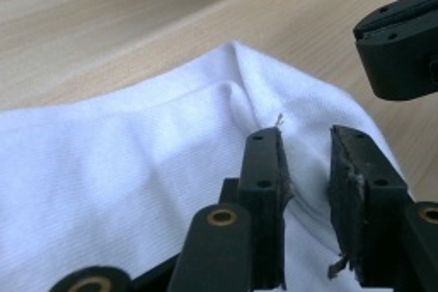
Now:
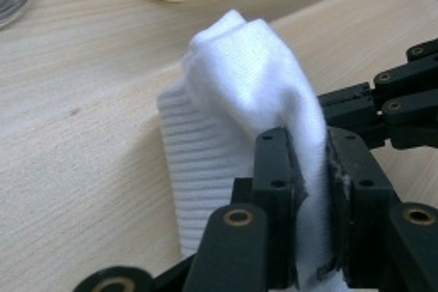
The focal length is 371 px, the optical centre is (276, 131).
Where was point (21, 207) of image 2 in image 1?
out of view
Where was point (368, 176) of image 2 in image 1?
on the gripper
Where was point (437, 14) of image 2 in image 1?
out of view
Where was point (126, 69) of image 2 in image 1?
[56, 60]
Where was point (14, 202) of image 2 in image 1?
out of view
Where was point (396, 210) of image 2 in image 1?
on the gripper
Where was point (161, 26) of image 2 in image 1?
out of view
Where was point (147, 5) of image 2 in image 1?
out of view
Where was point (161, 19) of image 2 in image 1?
out of view
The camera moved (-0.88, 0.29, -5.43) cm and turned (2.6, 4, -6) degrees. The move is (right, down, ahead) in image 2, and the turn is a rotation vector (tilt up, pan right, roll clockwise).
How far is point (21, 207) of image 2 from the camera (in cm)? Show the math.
In image 1: out of view, so can't triangulate
Depth ~ 12.6 cm
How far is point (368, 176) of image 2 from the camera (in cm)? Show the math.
In image 1: it moves with the camera, so can't triangulate
Depth ~ 6.9 cm
